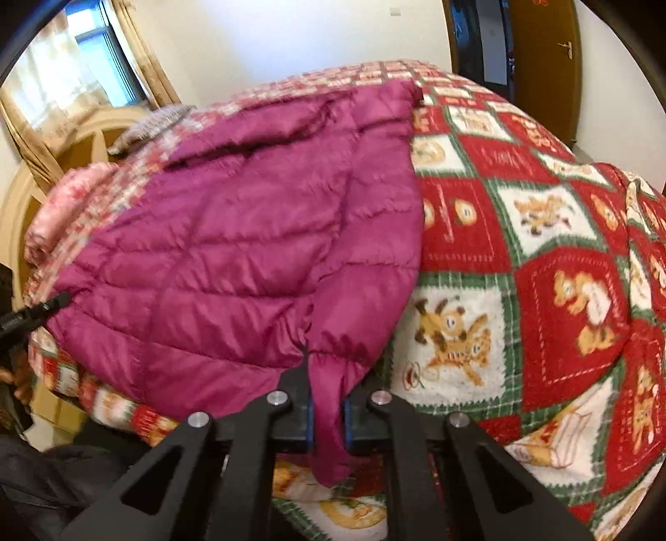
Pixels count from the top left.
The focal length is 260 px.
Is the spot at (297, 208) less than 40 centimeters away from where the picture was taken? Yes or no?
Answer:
Yes.
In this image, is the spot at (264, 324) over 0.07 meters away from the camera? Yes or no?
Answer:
Yes.
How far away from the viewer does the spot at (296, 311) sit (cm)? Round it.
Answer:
15 centimeters.
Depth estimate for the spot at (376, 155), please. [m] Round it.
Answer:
0.21 meters.
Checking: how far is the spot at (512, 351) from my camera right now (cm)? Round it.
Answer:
11 centimeters.
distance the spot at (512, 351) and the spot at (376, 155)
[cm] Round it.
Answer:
19 centimeters.
